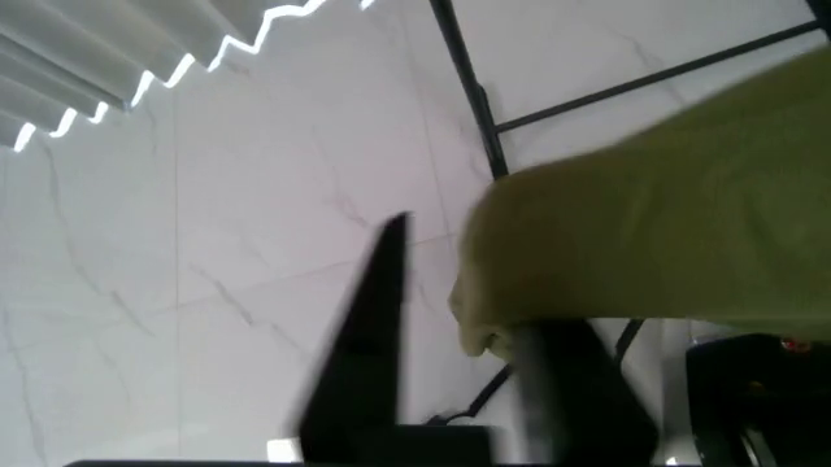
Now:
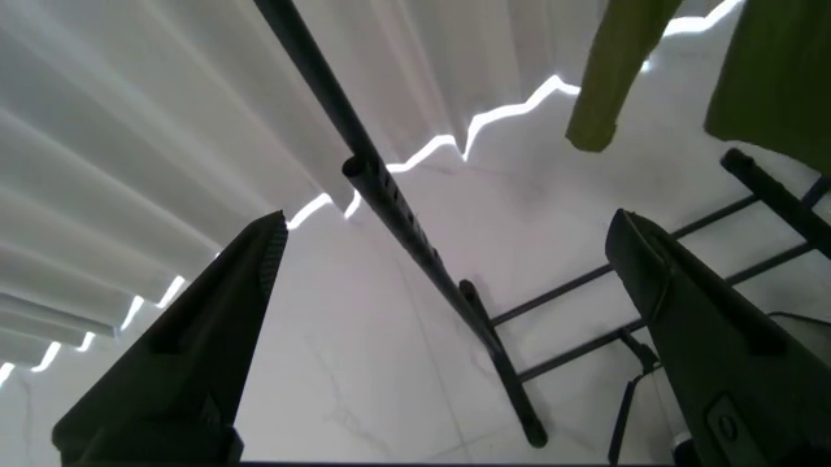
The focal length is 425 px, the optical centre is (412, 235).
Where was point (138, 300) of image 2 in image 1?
[147, 76]
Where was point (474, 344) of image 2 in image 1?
[475, 147]
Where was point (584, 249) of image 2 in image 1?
[607, 66]
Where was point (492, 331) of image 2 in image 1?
[495, 137]
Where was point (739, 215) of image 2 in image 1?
[786, 47]
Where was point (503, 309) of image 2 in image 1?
[509, 117]
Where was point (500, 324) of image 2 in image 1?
[504, 132]
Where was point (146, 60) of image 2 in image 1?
out of view
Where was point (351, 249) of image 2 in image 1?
[365, 45]
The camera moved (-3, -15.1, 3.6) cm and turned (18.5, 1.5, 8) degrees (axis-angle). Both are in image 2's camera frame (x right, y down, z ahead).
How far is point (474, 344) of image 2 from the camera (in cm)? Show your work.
In image 1: (475, 147)
Lens distortion: small
With the camera's turn undone = (475, 147) rotated by (-18.5, -1.5, -8) degrees = (460, 278)
Disparity in y = 278 - 344 = -66 px
Pixels from centre = 278 - 235 = 43 px
Depth = (focal length × move down - pixels from centre × move ahead) / disparity = (425 × (-15.1) - 43 × 3.6) / (-66) = (-6417.5 - 154.8) / (-66) = -6572.3 / (-66) = 99.6 cm
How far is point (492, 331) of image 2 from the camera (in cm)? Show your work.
In image 1: (495, 137)
Lens distortion: small
With the camera's turn undone = (495, 137) rotated by (-18.5, -1.5, -8) degrees = (477, 266)
Disparity in y = 266 - 331 = -65 px
Pixels from centre = 266 - 235 = 31 px
Depth = (focal length × move down - pixels from centre × move ahead) / disparity = (425 × (-15.1) - 31 × 3.6) / (-65) = (-6417.5 - 111.6) / (-65) = -6529.1 / (-65) = 100.4 cm
